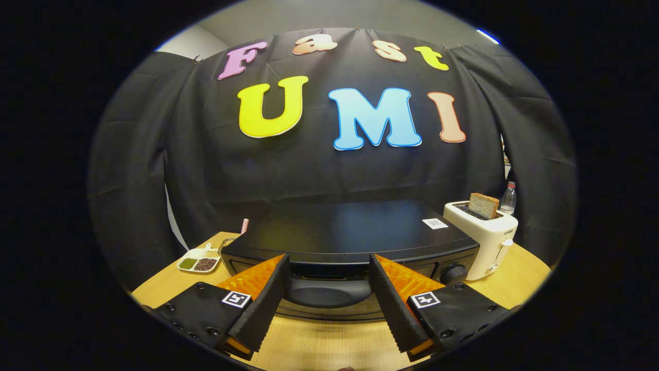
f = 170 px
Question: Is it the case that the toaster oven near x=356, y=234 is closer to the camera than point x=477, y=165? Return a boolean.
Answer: True

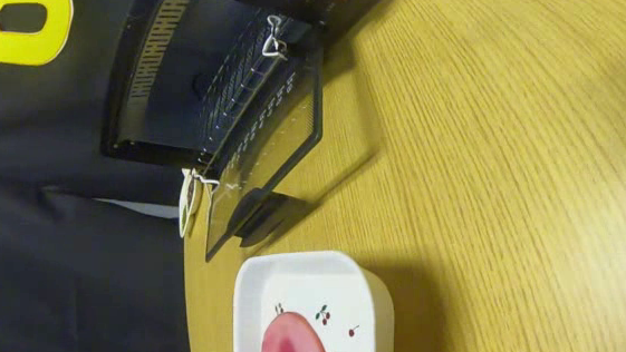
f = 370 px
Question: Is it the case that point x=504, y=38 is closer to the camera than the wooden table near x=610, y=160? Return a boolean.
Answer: False

